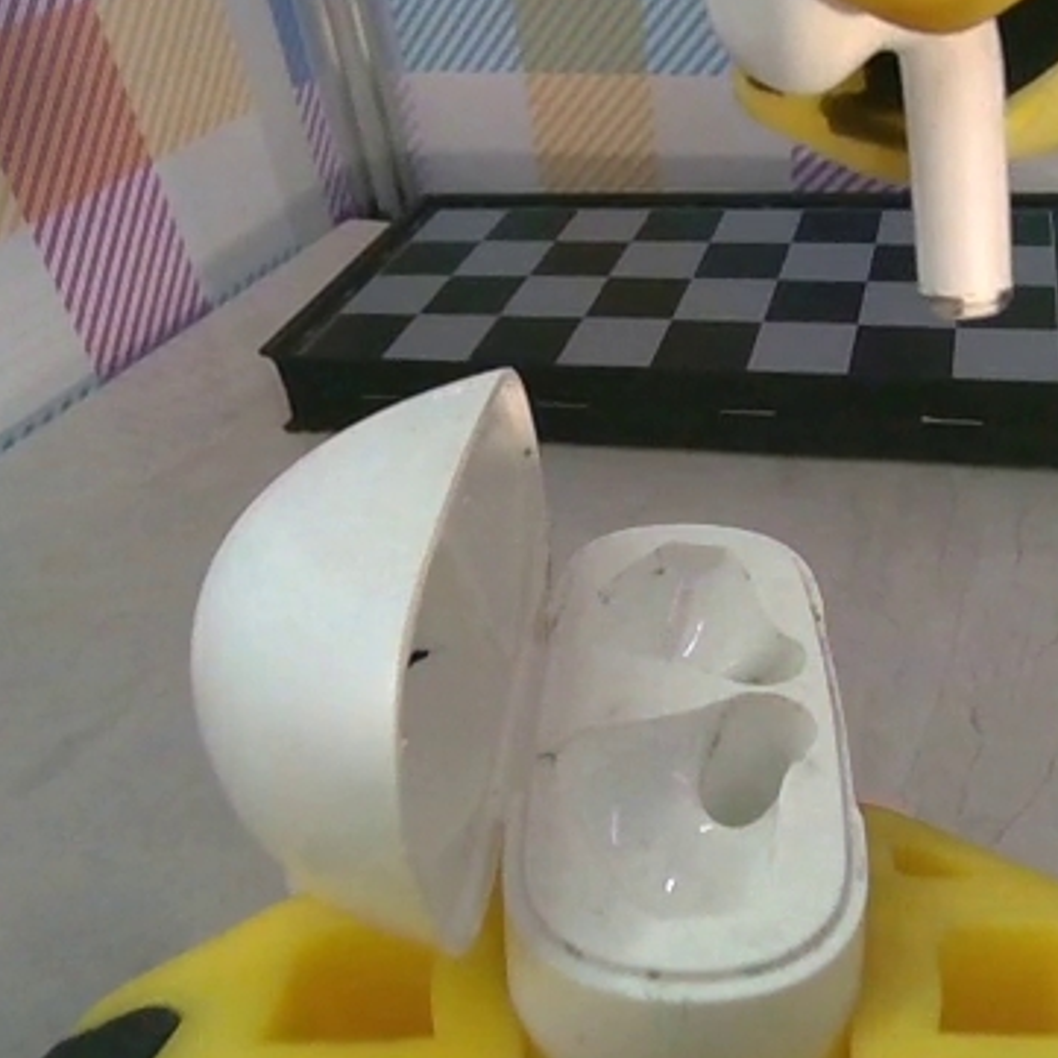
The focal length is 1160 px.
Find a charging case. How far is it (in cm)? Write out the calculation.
Position in the image: (438, 725)
Edges: (297, 464), (842, 1028)
Size in pixels = sqrt((842 - 297)^2 + (1028 - 464)^2) = 784 px
True size: about 4.3 cm
Depth = focal length * true size / size in pixels = 1160 * 4.3 / 784 = 6.4 cm
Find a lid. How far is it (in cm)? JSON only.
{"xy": [373, 599], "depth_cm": 5.6}
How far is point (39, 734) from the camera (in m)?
0.382
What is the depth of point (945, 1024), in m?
0.068
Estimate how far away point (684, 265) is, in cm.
54.2
